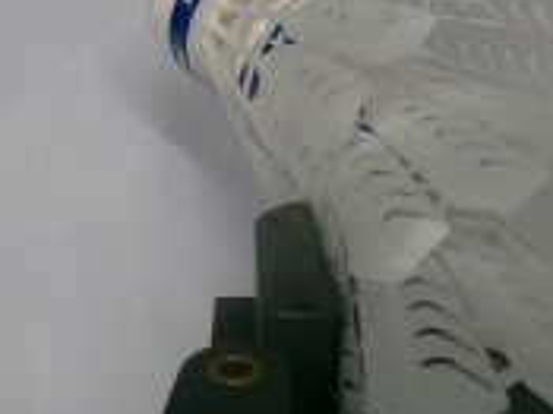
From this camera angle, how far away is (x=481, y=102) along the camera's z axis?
0.386ft

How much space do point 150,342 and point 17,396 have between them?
0.028 m

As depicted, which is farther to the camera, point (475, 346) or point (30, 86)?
point (30, 86)

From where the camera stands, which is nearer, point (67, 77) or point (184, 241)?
point (184, 241)

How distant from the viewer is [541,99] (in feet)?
0.416

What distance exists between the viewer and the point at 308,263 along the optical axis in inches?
3.48

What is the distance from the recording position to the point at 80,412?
0.128 metres

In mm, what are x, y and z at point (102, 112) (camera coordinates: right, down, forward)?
(-41, -22, 161)

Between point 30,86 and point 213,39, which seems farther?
point 30,86

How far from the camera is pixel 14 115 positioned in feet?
0.540

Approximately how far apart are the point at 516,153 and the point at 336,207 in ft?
0.113

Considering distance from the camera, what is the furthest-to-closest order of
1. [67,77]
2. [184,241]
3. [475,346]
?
[67,77], [184,241], [475,346]

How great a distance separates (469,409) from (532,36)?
3.77 inches

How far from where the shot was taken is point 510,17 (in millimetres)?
139

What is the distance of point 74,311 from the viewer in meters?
0.138

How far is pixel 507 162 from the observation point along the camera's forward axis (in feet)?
0.356

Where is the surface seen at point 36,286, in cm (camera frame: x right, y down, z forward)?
(-5.0, 1.7, 14.2)

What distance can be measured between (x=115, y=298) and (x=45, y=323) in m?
0.015

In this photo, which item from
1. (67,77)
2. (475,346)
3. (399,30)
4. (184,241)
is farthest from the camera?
(67,77)

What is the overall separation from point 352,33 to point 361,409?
0.069m

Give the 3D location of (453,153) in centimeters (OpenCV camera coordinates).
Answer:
(2.7, -0.8, 10.7)

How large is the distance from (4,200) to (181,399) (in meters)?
0.102

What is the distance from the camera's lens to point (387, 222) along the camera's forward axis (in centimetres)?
9.1
